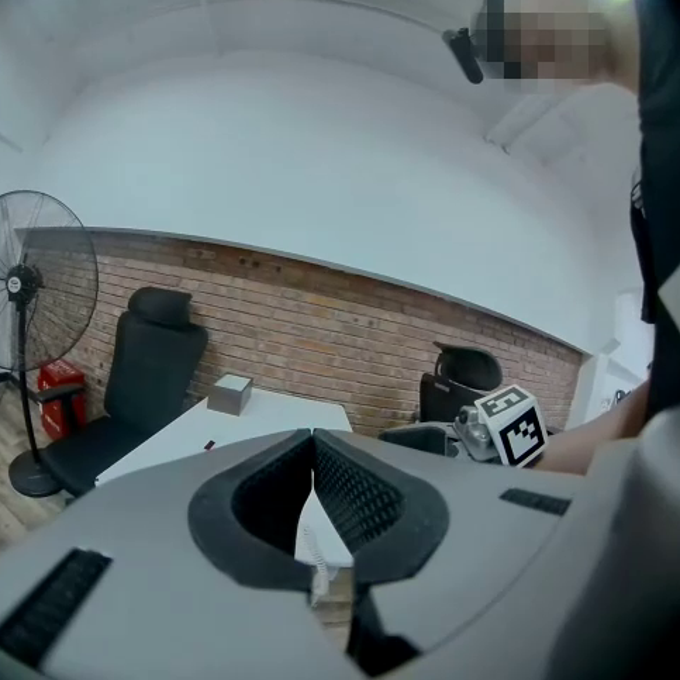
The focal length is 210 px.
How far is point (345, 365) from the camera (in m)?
1.090
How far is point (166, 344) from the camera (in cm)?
91.0
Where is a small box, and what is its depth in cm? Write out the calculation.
Location: (228, 397)
Edges: (212, 390), (248, 398)
Size in pixels = √((248 − 212)² + (398 − 390)²) = 37 px
True size ≈ 13.3 cm
Distance from the camera = focal length × true size ÷ size in pixels = 210 × 13.3 ÷ 37 = 75.5 cm
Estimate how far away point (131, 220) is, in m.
0.897
